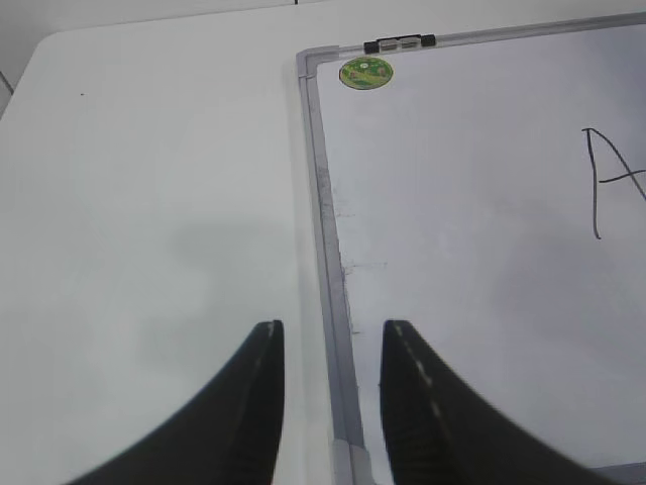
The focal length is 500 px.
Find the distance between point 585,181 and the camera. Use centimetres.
40.3 cm
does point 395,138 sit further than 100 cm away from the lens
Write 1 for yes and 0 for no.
0
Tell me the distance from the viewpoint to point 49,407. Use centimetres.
31.7 cm
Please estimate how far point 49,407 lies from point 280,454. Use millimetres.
152 mm
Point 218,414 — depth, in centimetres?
7.8 cm
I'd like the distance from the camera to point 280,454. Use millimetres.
290 mm
